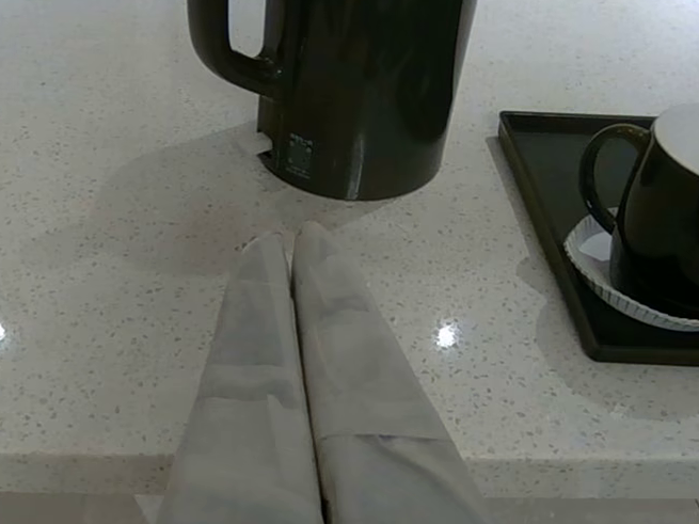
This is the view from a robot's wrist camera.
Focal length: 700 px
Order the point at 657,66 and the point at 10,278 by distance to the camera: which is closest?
point at 10,278
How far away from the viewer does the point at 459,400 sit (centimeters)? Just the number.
37.4
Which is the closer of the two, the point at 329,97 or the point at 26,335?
point at 26,335
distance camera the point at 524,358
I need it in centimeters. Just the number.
40.4
